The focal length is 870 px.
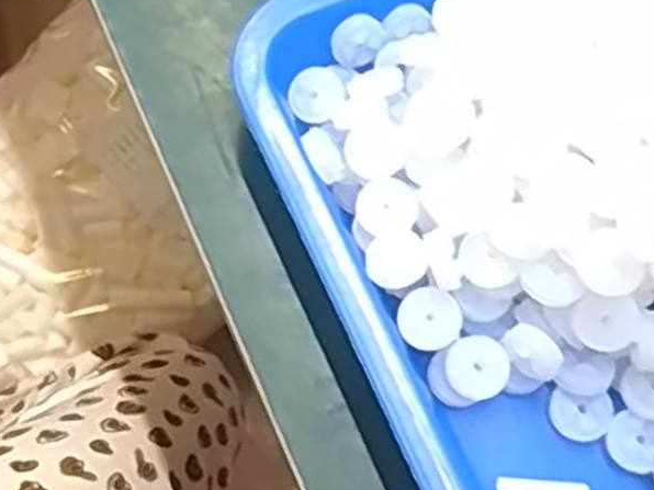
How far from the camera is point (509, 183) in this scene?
0.30 meters

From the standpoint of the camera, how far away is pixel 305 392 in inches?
12.13

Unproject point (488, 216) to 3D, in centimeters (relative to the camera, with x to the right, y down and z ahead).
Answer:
(5.5, -1.0, 29.6)

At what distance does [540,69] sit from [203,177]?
0.13 m

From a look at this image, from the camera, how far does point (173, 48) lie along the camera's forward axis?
354mm

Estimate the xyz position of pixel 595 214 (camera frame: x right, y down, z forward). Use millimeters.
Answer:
(85, -10, 280)

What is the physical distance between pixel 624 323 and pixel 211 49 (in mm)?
192

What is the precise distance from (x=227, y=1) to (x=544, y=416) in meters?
0.21

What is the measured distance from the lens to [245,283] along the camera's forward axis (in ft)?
1.06

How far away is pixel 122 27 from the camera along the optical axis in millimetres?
359

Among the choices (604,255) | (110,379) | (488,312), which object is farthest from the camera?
(110,379)

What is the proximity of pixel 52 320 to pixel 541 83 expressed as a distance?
68.5 cm

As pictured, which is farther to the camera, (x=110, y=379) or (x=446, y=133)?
(x=110, y=379)

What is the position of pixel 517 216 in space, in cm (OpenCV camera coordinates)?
(6.3, -1.0, 29.2)

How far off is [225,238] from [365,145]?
0.06 m

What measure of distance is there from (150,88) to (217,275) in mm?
84

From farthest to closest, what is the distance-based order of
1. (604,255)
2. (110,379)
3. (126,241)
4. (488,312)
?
1. (126,241)
2. (110,379)
3. (488,312)
4. (604,255)

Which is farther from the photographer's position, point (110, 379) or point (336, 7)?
point (110, 379)

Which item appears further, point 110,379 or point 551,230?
point 110,379

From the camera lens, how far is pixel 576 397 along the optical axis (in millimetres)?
303

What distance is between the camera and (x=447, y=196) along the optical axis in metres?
0.30

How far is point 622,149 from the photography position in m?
0.29

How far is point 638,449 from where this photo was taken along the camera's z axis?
0.30 m
